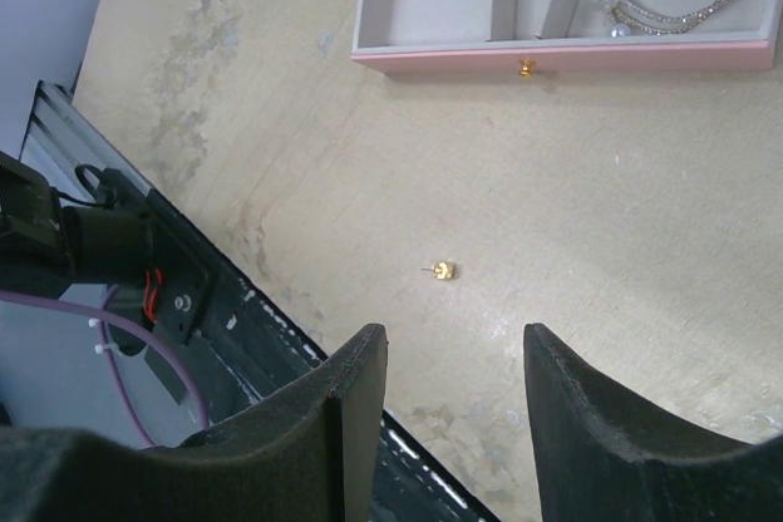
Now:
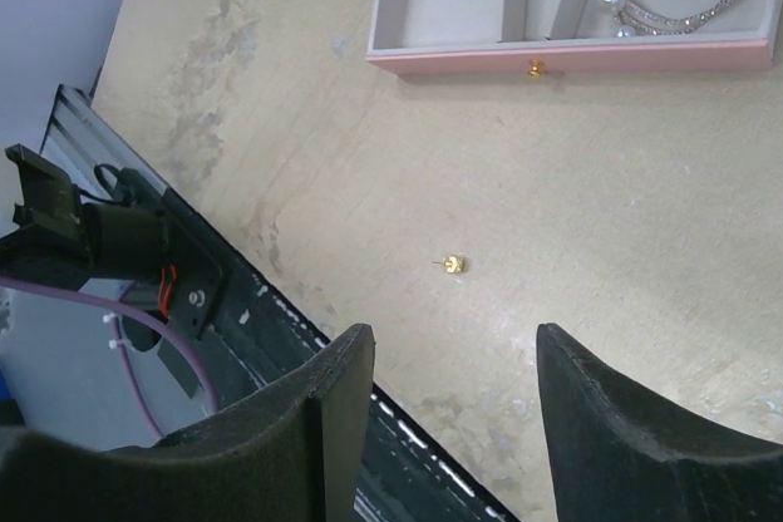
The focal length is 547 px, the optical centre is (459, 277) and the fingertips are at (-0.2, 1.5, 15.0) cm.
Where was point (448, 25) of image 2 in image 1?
[436, 22]
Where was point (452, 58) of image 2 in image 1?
[439, 57]
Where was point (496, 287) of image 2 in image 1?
[487, 295]
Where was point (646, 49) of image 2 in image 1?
[642, 49]
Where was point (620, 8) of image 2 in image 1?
[614, 5]
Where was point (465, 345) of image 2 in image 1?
[456, 354]
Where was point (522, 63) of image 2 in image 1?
[513, 62]
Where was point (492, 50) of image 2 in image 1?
[481, 49]
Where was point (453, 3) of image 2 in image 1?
out of view
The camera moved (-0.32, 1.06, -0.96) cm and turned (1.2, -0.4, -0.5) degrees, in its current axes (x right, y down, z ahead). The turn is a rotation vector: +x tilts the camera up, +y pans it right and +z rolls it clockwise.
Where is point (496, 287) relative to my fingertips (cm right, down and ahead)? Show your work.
In image 1: (487, 295)
Lens distortion: small
Without the rotation = (487, 295) rotated by (-1.2, 0.4, 0.5) degrees = (491, 307)
Shift in y = 307 - 287 = 20 px
Pixels from centre = 307 - 277 = 30 px
Depth = (focal length · move down - pixels from centre · move ahead) / shift = (547 · 1.06 - 30 · (-0.96)) / 20 = (579.82 - (-28.8)) / 20 = 608.62 / 20 = 30.4 cm
Right of the camera = (x - centre x) · depth / focal length = (496 - 459) · 30.4 / 547 = 2.1 cm
Down from the camera = (y - centre y) · depth / focal length = (287 - 277) · 30.4 / 547 = 0.6 cm
From the fingertips = (right, down, depth) - fingertips = (2.1, 0.6, 30.4) - (-0.2, 1.5, 15.0) = (2.3, -0.9, 15.4) cm
Between the fingers? no
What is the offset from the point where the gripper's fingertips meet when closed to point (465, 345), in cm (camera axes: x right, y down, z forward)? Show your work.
In image 1: (456, 354)
Lens distortion: small
Without the rotation = (456, 354) rotated by (-1.2, 0.4, 0.5) degrees = (459, 366)
Shift in y = 366 - 345 = 21 px
Pixels from centre = 366 - 277 = 89 px
Depth = (focal length · move down - pixels from centre · move ahead) / shift = (547 · 1.06 - 89 · (-0.96)) / 21 = (579.82 - (-85.44)) / 21 = 665.26 / 21 = 31.7 cm
Right of the camera = (x - centre x) · depth / focal length = (465 - 459) · 31.7 / 547 = 0.3 cm
Down from the camera = (y - centre y) · depth / focal length = (345 - 277) · 31.7 / 547 = 3.9 cm
From the fingertips = (right, down, depth) - fingertips = (0.3, 3.9, 31.7) - (-0.2, 1.5, 15.0) = (0.5, 2.4, 16.7) cm
Between the fingers? no
